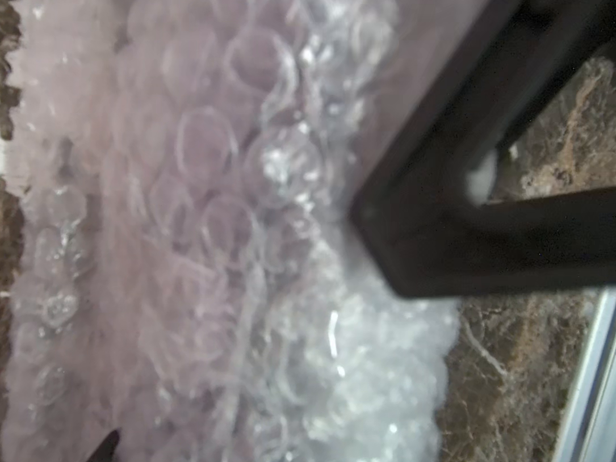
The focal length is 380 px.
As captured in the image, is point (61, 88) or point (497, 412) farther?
point (497, 412)

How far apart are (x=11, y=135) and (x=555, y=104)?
18.0cm

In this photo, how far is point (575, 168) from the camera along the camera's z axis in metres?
0.17

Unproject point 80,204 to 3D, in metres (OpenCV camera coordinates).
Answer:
(-0.060, -0.007, 0.092)

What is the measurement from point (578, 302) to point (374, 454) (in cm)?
15.9

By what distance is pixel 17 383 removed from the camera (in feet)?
0.30

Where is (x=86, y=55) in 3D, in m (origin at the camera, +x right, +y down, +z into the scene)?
(-0.056, -0.041, 0.088)

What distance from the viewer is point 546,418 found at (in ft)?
0.62

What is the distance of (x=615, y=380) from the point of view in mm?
206

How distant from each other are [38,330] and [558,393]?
20.9cm

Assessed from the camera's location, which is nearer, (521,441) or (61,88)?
(61,88)

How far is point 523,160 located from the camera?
0.16 metres

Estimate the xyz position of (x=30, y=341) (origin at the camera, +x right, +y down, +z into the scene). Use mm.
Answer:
(-74, 28, 91)

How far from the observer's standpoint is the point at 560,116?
16.2 centimetres

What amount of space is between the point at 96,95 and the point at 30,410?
82 millimetres

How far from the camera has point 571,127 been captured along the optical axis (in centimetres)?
16.5

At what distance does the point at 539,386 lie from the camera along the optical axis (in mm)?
184

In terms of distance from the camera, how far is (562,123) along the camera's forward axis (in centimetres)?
16.3

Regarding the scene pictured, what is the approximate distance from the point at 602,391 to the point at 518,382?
5.5cm

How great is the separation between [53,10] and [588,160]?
0.633 feet

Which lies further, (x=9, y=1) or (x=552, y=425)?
(x=552, y=425)
